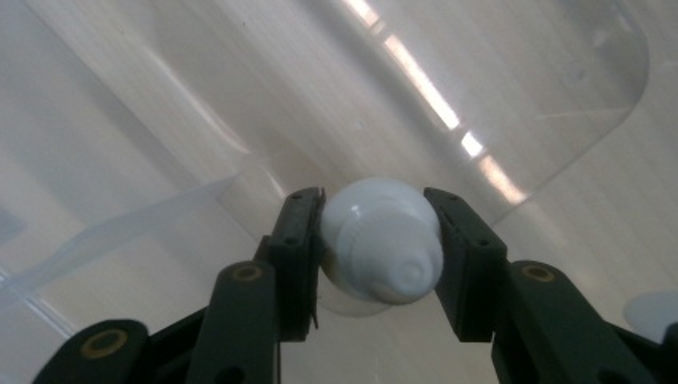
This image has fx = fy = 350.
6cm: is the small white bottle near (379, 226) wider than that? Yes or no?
no
